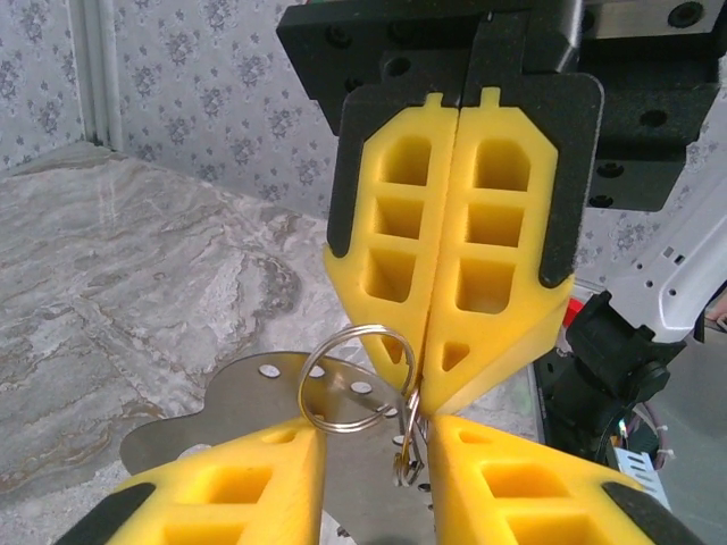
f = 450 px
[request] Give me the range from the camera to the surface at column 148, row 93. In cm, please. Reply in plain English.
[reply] Around 72.2 cm.
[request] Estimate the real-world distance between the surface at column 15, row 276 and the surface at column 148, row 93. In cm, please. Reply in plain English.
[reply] Looks like 40.6 cm.
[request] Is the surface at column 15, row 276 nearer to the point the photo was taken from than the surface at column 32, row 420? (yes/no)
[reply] No
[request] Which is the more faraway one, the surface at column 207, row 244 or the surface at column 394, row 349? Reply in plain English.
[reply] The farther one is the surface at column 207, row 244.
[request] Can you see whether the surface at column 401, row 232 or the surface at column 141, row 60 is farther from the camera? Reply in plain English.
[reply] The surface at column 141, row 60 is farther.
